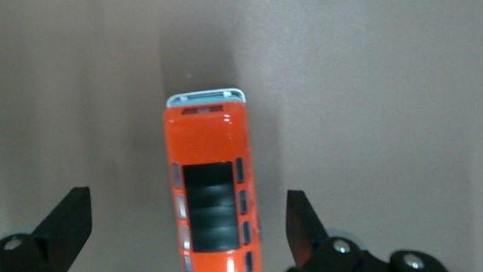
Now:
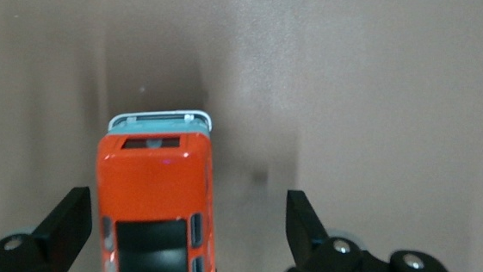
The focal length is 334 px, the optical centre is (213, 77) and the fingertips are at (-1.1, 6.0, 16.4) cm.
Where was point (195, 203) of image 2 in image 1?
[238, 150]
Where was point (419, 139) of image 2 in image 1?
[418, 100]
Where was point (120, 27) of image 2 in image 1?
[169, 29]
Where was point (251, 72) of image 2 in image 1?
[273, 56]
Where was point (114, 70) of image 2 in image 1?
[167, 62]
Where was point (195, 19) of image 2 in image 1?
[225, 18]
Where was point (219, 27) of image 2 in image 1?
[245, 23]
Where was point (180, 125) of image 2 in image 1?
[221, 99]
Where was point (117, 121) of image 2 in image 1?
[173, 100]
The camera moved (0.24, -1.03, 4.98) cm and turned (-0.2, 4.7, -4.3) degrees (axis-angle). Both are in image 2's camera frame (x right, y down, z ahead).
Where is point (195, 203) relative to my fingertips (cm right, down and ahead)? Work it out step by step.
In image 1: (238, 150)
Lens distortion: small
Corrected for the turn = (238, 150) rotated by (0.2, -4.7, 4.3) degrees = (205, 149)
Parallax in y = 149 − 203 = -54 px
Pixels from centre = 149 − 77 = 72 px
Depth = (focal length × move down − pixels from centre × move ahead) ÷ parallax = (334 × (-1.03) − 72 × 4.98) ÷ (-54) = (-344.02 − 358.56) ÷ (-54) = -702.58 ÷ (-54) = 13.0 cm
Right of the camera = (x − centre x) × depth ÷ focal length = (195 − 213) × 13.0 ÷ 334 = -0.7 cm
Down from the camera = (y − centre y) × depth ÷ focal length = (203 − 77) × 13.0 ÷ 334 = 4.9 cm
Offset = (right, down, depth) − fingertips = (-0.7, 4.9, 13.0) − (-1.1, 6.0, 16.4) = (0.4, -1.1, -3.4) cm
Between the fingers? maybe
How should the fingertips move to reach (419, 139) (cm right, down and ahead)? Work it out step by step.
In image 1: (418, 100)
Lens distortion: small
Corrected for the turn = (418, 100) rotated by (0.2, -4.7, 4.3) degrees = (380, 111)
Parallax in x = 380 − 419 = -39 px
Pixels from centre = 380 − 213 = 167 px
Depth = (focal length × move right − pixels from centre × move ahead) ÷ parallax = (334 × 0.24 − 167 × 4.98) ÷ (-39) = (80.16 − 831.66) ÷ (-39) = -751.5 ÷ (-39) = 19.3 cm
Right of the camera = (x − centre x) × depth ÷ focal length = (419 − 213) × 19.3 ÷ 334 = 11.9 cm
Down from the camera = (y − centre y) × depth ÷ focal length = (139 − 77) × 19.3 ÷ 334 = 3.6 cm
Offset = (right, down, depth) − fingertips = (11.9, 3.6, 19.3) − (-1.1, 6.0, 16.4) = (13.0, -2.4, 2.9) cm
Between the fingers? no
